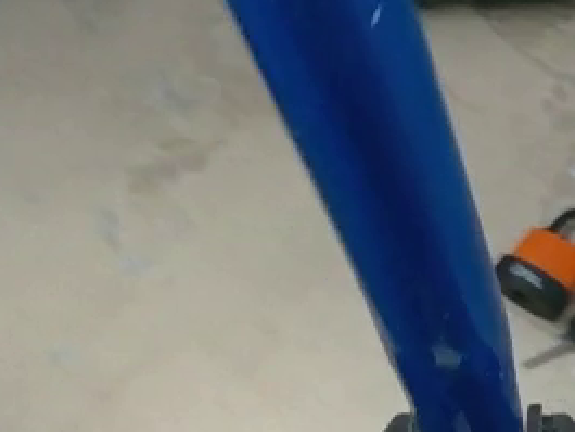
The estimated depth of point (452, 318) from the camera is 9 centimetres.
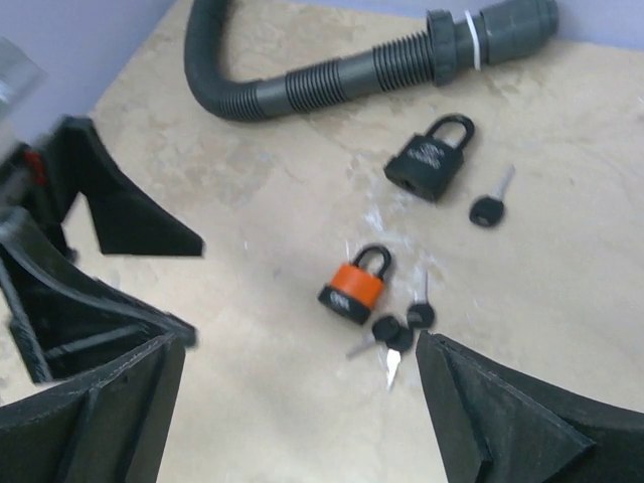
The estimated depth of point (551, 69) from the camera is 42 centimetres.
